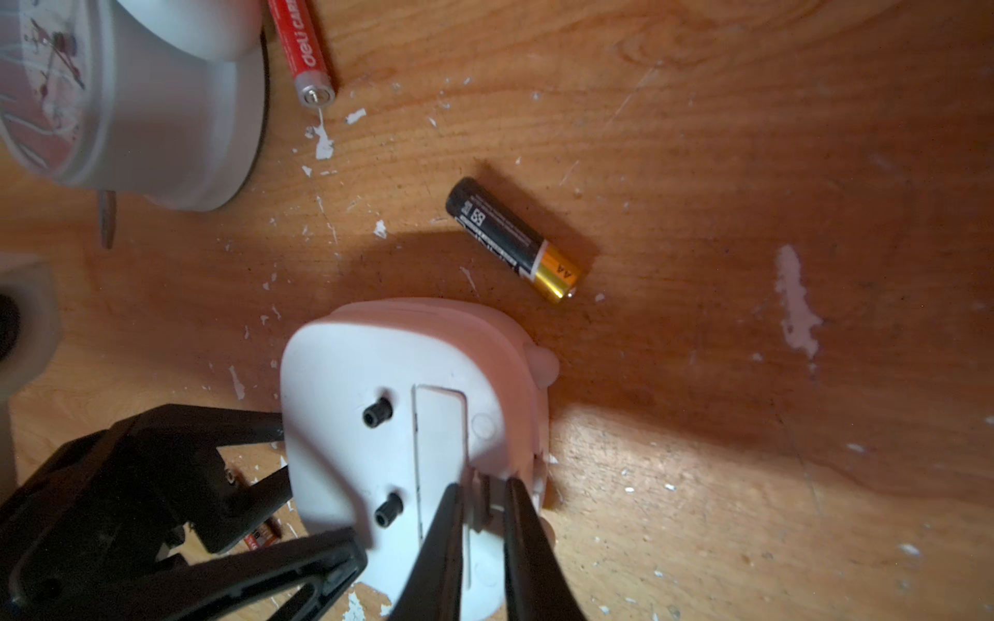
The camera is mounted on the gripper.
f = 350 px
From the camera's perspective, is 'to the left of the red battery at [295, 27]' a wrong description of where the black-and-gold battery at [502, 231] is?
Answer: yes
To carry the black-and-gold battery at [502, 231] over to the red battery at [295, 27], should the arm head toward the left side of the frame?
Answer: yes
